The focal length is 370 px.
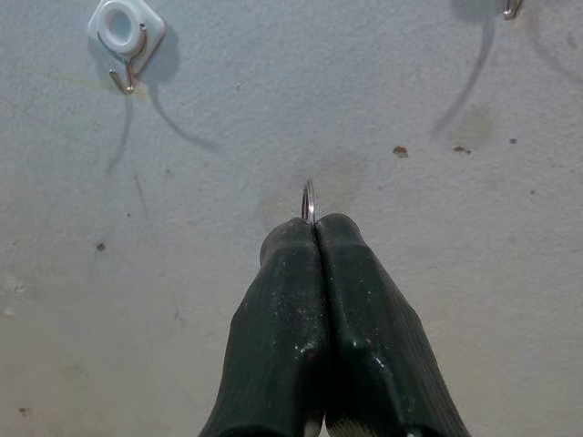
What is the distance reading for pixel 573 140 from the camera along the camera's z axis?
0.22m

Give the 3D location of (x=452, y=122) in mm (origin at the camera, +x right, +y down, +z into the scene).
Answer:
(103, -58, 234)

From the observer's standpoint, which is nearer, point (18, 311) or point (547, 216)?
point (547, 216)

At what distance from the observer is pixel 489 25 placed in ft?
0.70

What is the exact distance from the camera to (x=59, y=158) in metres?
0.30

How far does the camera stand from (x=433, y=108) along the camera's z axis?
23.4 cm

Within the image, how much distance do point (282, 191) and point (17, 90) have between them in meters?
0.23

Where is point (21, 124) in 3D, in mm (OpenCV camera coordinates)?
(-222, -73, 300)

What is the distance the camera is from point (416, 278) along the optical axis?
0.27 m

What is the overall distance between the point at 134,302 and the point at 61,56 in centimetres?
21.2

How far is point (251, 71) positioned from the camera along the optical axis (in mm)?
246

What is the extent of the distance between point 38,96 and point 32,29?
0.05 meters

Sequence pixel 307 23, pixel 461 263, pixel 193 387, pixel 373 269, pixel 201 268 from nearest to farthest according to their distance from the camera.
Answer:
pixel 373 269
pixel 307 23
pixel 461 263
pixel 201 268
pixel 193 387

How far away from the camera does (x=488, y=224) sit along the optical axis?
24.9 centimetres

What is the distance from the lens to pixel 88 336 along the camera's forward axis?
370 millimetres

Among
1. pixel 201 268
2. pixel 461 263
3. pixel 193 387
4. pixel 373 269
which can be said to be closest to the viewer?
pixel 373 269

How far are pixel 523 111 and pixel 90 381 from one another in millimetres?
466

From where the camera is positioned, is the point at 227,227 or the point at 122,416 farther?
the point at 122,416

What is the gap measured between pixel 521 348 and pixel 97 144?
1.194 feet

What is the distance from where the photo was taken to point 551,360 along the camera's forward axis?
27.1 cm

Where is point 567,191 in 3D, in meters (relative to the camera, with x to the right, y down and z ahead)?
(0.176, -0.014, 0.233)

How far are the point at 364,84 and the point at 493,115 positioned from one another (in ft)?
0.27

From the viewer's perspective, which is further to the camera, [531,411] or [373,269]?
[531,411]
